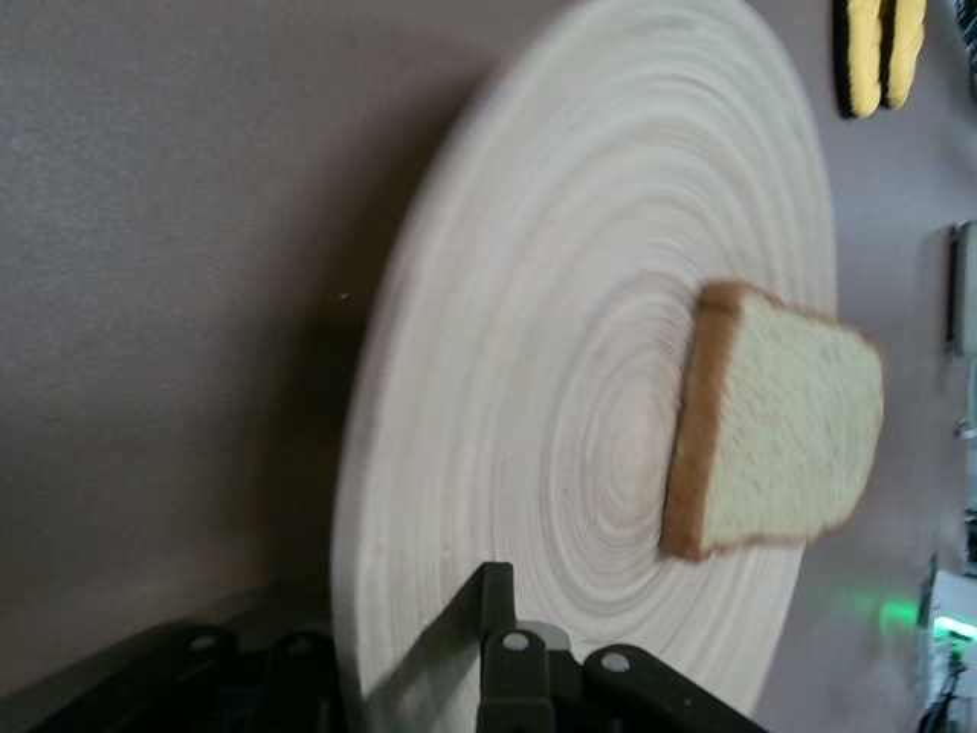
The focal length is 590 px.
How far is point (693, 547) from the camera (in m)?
0.227
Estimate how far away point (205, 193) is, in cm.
12.0
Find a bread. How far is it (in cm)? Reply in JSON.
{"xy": [785, 393], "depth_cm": 25.5}
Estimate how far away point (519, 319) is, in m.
0.163
